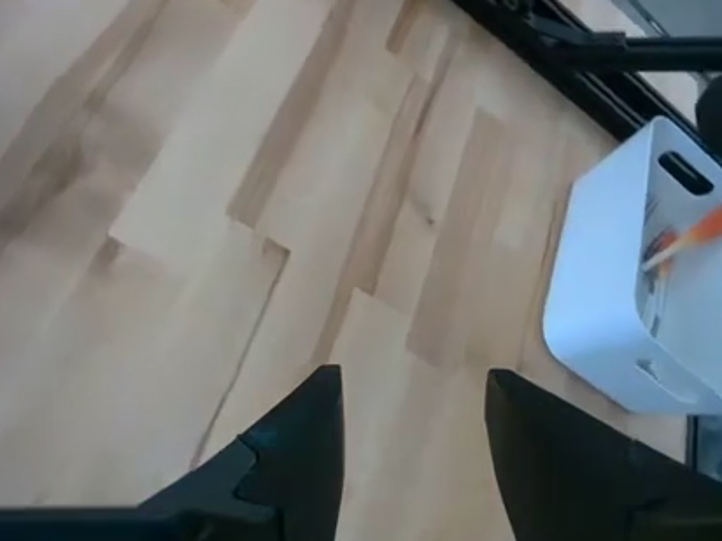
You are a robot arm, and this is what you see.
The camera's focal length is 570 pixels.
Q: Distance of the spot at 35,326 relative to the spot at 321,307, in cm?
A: Estimated: 14.3 cm.
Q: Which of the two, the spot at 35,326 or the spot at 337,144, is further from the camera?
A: That's the spot at 337,144.
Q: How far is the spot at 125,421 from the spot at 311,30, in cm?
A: 27.5 cm
